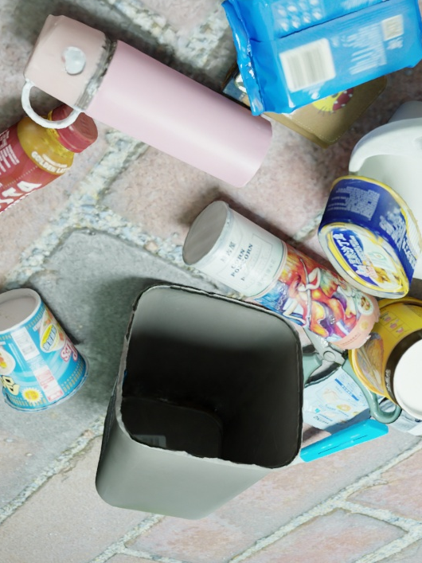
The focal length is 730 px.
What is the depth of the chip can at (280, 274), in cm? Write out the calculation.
Edge pixels: (191, 225), (369, 338)
Real span parallel to the image plane ≈ 21.7 cm
Span in pixels = √((369 − 191)² + (338 − 225)²) = 211 px
Distance = focal length × real span / span in pixels = 730 × 21.7 / 211 = 75.1 cm
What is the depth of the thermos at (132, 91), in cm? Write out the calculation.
Edge pixels: (29, 59), (268, 149)
Real span parallel to the image plane ≈ 21.0 cm
Span in pixels = √((268 − 29)² + (149 − 59)²) = 255 px
Distance = focal length × real span / span in pixels = 730 × 21.0 / 255 = 60.1 cm
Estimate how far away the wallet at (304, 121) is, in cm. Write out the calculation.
Edge pixels: (223, 86), (376, 98)
Real span parallel to the image plane ≈ 13.0 cm
Span in pixels = √((376 − 223)² + (98 − 86)²) = 153 px
Distance = focal length × real span / span in pixels = 730 × 13.0 / 153 = 62.0 cm
